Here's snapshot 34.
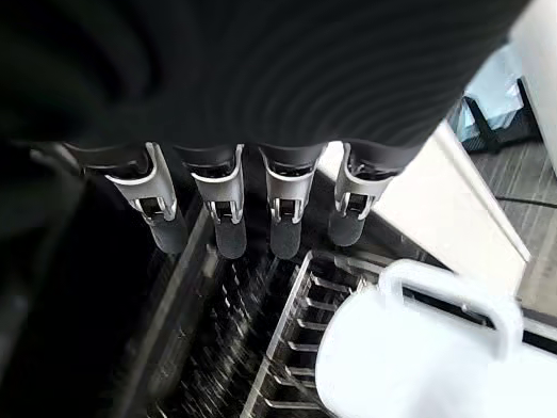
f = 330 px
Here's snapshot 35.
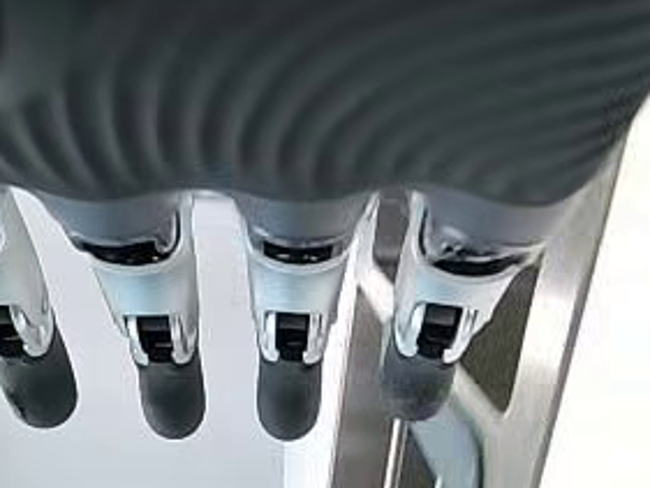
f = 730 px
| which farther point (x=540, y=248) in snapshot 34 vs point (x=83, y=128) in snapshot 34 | point (x=540, y=248) in snapshot 34 |
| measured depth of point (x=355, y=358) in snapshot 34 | 0.212 m |
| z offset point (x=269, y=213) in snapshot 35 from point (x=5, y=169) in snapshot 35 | 0.023 m |
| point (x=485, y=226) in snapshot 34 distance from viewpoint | 0.461 m |
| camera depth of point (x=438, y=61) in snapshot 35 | 0.069 m |
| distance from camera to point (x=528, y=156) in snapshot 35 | 0.080 m |
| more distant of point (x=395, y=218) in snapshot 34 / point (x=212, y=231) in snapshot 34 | point (x=395, y=218) in snapshot 34 |
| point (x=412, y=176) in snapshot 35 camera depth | 0.079 m |
